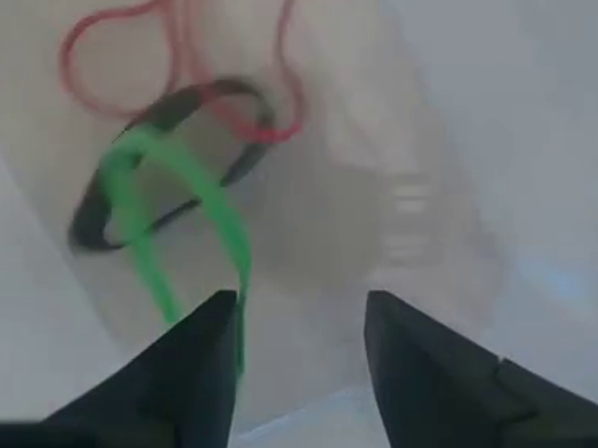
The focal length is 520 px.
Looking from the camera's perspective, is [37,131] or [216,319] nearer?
[216,319]

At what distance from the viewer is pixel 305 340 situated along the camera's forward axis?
157mm

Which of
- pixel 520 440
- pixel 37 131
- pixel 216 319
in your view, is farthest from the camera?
pixel 37 131

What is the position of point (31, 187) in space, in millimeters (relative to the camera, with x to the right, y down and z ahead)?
(-77, -11, 142)

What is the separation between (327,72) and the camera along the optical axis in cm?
13.9

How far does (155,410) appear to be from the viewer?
0.185ft

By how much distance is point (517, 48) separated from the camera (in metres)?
0.143

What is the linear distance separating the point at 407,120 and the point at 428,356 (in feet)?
0.274

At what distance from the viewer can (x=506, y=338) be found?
0.525 feet

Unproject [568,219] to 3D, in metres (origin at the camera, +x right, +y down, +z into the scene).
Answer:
(0.076, -0.001, 0.154)

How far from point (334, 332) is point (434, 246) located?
0.126 ft

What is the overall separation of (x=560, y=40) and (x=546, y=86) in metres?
0.012

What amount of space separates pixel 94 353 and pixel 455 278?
0.111m

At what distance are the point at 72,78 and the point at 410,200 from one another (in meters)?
0.099

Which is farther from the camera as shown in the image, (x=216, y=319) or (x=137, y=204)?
(x=137, y=204)

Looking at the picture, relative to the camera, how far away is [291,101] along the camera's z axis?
0.140 metres

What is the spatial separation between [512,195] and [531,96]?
0.089 feet

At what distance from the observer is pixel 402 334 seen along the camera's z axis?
0.276 ft

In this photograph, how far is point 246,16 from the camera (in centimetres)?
13.5

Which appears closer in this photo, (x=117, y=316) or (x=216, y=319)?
(x=216, y=319)

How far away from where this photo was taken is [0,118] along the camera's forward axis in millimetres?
138

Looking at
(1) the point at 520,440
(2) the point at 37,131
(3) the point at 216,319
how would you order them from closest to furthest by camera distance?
(1) the point at 520,440, (3) the point at 216,319, (2) the point at 37,131

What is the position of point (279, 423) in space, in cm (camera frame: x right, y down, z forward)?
(-0.6, 6.3, 16.3)
